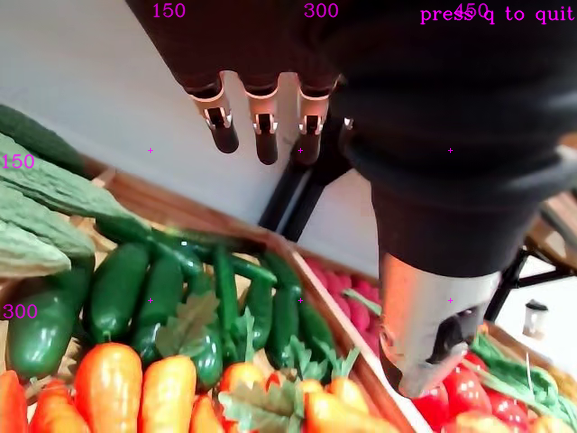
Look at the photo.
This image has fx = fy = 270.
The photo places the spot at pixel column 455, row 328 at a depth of 8.8 cm.
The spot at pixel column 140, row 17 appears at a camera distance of 7.1 cm.
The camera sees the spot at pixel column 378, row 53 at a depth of 5.3 cm.
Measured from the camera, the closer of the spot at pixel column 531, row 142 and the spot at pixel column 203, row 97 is the spot at pixel column 531, row 142.
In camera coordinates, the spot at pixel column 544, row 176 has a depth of 5.5 cm.
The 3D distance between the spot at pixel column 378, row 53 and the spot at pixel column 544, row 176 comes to 4.2 cm.
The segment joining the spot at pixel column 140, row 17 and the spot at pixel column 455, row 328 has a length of 12.8 cm.
